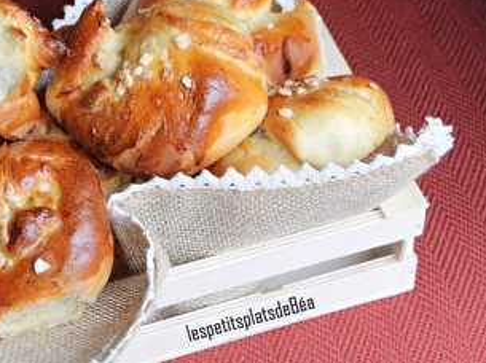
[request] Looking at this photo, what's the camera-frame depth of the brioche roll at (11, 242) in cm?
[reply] About 78.8 centimeters.
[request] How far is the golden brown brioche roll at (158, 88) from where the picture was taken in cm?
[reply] It's roughly 81.6 centimeters from the lens.
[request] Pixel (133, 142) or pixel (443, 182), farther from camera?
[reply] Pixel (443, 182) is deeper.
